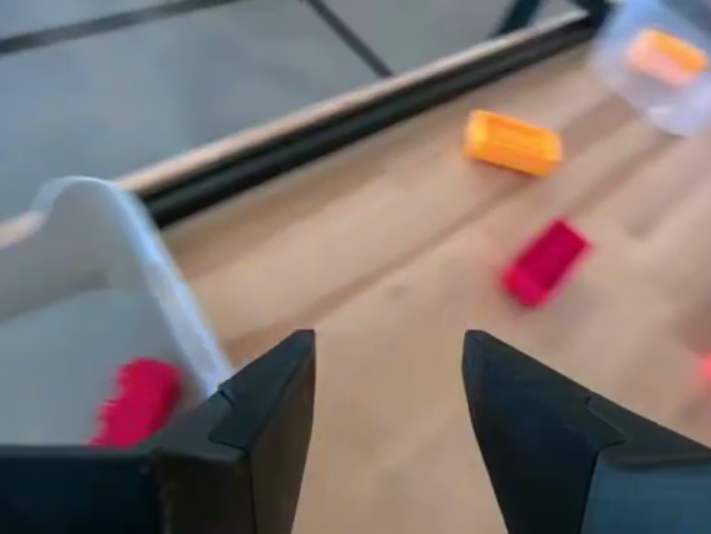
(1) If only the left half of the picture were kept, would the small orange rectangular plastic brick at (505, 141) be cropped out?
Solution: Yes
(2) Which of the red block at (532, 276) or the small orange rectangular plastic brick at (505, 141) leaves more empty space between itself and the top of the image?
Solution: The red block
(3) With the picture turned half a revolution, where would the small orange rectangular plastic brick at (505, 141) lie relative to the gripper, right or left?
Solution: Left
